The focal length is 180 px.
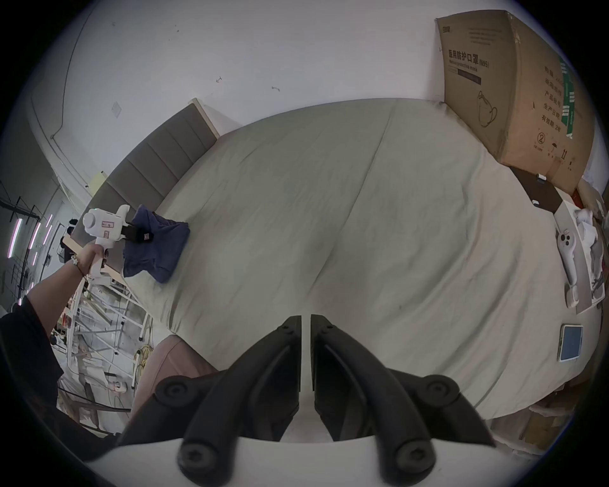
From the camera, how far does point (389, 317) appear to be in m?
0.222

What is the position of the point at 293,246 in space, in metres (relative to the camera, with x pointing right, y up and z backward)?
(-0.020, -0.005, -0.336)

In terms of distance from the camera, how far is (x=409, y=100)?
602 mm

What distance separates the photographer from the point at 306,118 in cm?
70.7

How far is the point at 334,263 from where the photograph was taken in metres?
0.293

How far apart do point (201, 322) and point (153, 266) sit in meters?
0.255

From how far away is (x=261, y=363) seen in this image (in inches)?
2.44

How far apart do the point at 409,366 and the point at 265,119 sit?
127.2 centimetres

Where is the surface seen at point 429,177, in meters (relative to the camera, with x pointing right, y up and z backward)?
(0.281, 0.149, -0.323)

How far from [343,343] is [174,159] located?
124.2cm

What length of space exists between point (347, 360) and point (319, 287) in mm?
217

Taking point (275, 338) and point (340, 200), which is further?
point (340, 200)

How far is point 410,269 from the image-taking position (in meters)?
0.246

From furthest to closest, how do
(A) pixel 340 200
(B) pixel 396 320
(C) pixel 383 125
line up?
(C) pixel 383 125 → (A) pixel 340 200 → (B) pixel 396 320

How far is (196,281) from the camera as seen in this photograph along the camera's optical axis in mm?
372

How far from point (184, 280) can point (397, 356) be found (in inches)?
18.80

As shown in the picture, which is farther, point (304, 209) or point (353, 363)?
point (304, 209)

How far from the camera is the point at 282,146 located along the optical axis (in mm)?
595

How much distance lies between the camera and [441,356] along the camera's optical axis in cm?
16.6

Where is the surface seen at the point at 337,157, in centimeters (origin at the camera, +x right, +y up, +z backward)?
(8.9, 23.7, -45.2)

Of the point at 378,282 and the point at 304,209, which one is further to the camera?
the point at 304,209

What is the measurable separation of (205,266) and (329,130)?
597 mm

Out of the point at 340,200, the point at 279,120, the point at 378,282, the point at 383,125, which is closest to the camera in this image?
the point at 378,282
